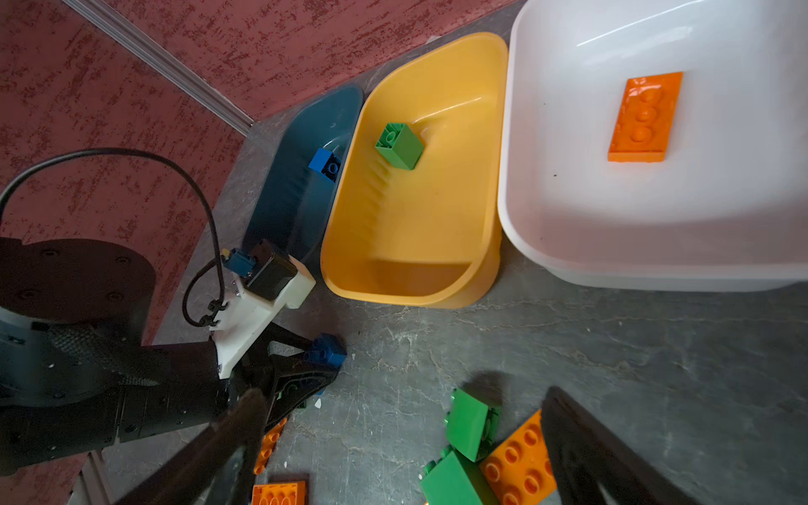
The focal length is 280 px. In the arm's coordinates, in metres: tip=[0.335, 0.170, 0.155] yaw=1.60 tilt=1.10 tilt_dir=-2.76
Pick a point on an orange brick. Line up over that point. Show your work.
Orange brick: pixel (517, 470)
Going straight down, the gripper lands at: (511, 413)
Error right in the picture ≈ 0.001 m
Error up in the picture ≈ -0.029 m
Picture right, in the arm's axes = (cos(yaw), sin(yaw)) = (cos(1.60), sin(1.60)) = (-0.029, 1.000)
Picture up, in the arm's axes = (-sin(yaw), cos(yaw)) = (-1.000, -0.029)
Move = error right × picture right + error up × picture up = 0.001 × (-0.029, 1.000) + (-0.029) × (-1.000, -0.029) = (0.029, 0.002) m
Target = tip + move = (0.335, 0.170) + (0.029, 0.002) = (0.364, 0.172) m
Length of the move = √(0.029² + 0.002²) = 0.029 m
Lined up before moving (within 0.02 m)? 0.029 ≥ 0.02, so no
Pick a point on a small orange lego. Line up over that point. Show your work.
Small orange lego: pixel (644, 125)
Going straight down, the gripper lands at: (511, 413)
Error right in the picture ≈ 0.132 m
Error up in the picture ≈ 0.165 m
Picture right, in the arm's axes = (cos(yaw), sin(yaw)) = (cos(1.60), sin(1.60)) = (-0.029, 1.000)
Picture up, in the arm's axes = (-sin(yaw), cos(yaw)) = (-1.000, -0.029)
Move = error right × picture right + error up × picture up = 0.132 × (-0.029, 1.000) + 0.165 × (-1.000, -0.029) = (-0.169, 0.127) m
Target = tip + move = (0.335, 0.170) + (-0.169, 0.127) = (0.166, 0.297) m
Length of the move = √((-0.169)² + 0.127²) = 0.211 m
Lined up before moving (within 0.02 m)? 0.211 ≥ 0.02, so no
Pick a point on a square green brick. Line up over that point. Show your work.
Square green brick: pixel (400, 146)
Going straight down, the gripper lands at: (511, 413)
Error right in the picture ≈ -0.057 m
Error up in the picture ≈ 0.237 m
Picture right, in the arm's axes = (cos(yaw), sin(yaw)) = (cos(1.60), sin(1.60)) = (-0.029, 1.000)
Picture up, in the arm's axes = (-sin(yaw), cos(yaw)) = (-1.000, -0.029)
Move = error right × picture right + error up × picture up = -0.057 × (-0.029, 1.000) + 0.237 × (-1.000, -0.029) = (-0.235, -0.064) m
Target = tip + move = (0.335, 0.170) + (-0.235, -0.064) = (0.100, 0.106) m
Length of the move = √((-0.235)² + (-0.064)²) = 0.244 m
Lined up before moving (within 0.02 m)? 0.244 ≥ 0.02, so no
